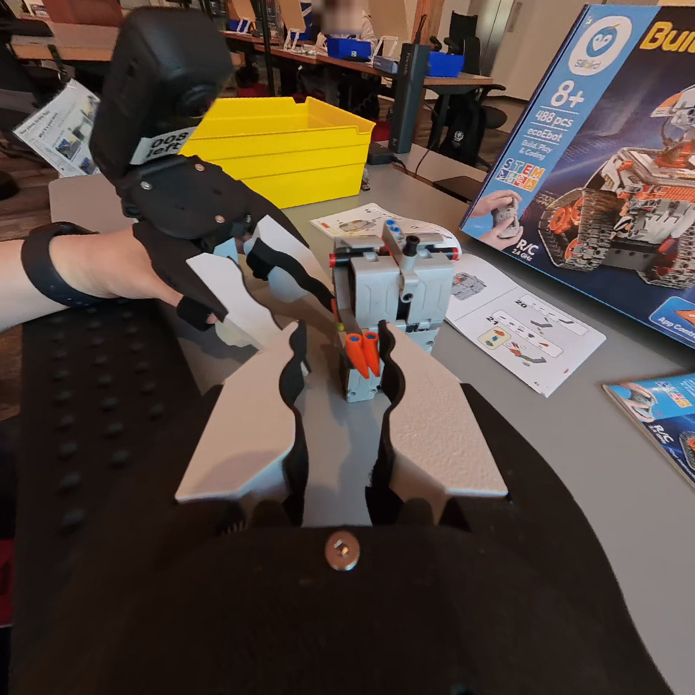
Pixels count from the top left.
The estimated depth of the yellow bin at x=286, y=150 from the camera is 38.8 centimeters.
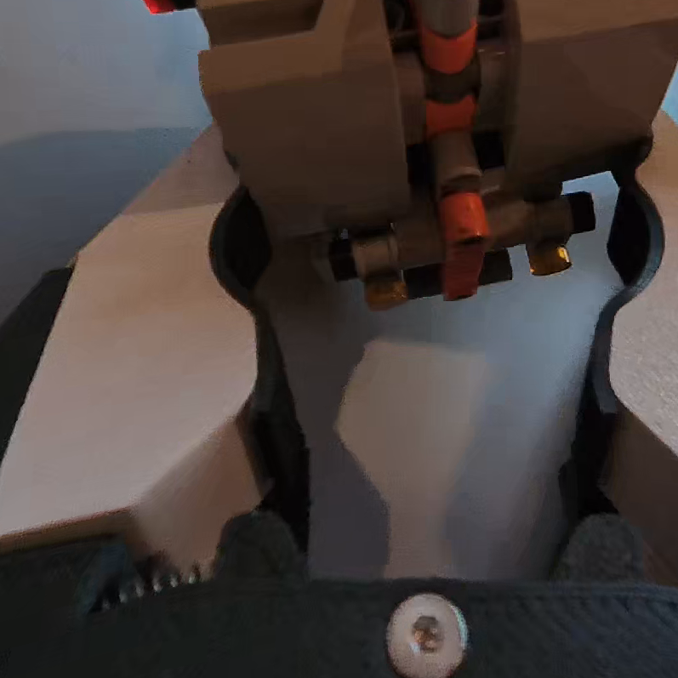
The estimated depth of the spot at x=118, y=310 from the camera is 9.0 centimeters.
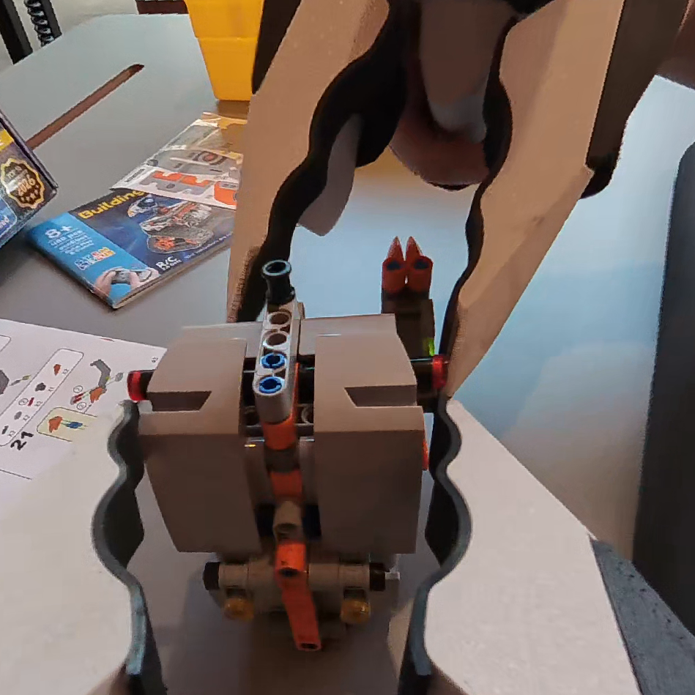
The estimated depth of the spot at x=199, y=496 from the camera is 13.7 centimeters.
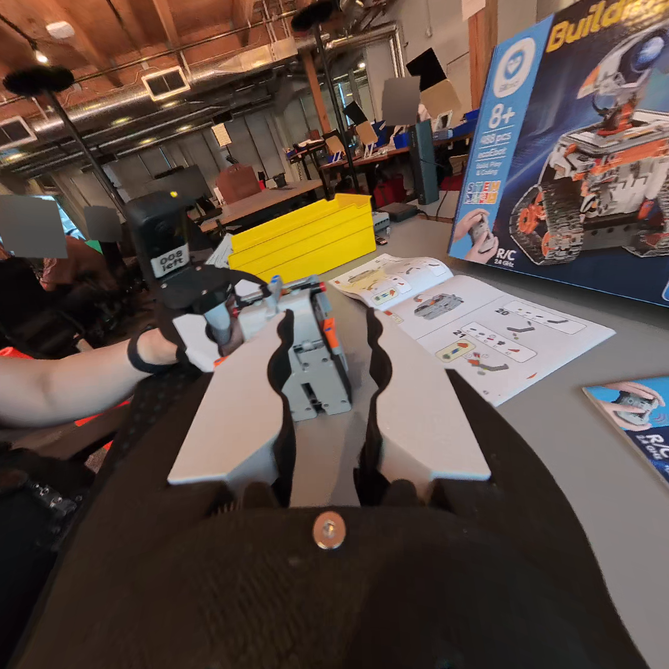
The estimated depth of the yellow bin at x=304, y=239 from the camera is 51.2 centimeters.
